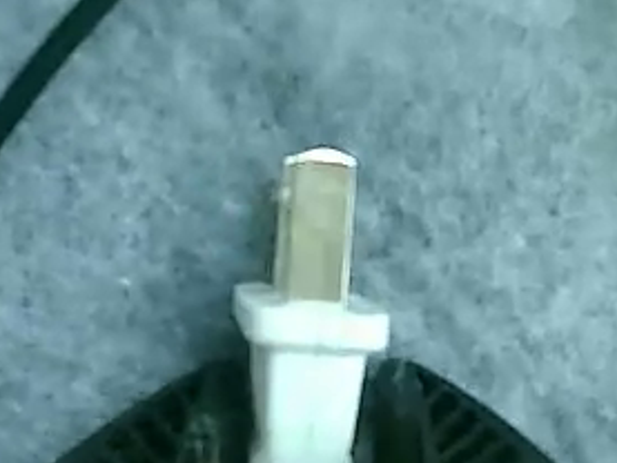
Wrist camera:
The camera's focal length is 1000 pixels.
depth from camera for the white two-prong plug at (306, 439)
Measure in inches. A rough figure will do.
4 inches

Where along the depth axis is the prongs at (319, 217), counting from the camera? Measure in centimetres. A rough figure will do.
11 centimetres

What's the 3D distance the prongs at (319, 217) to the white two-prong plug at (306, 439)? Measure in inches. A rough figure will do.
1 inch

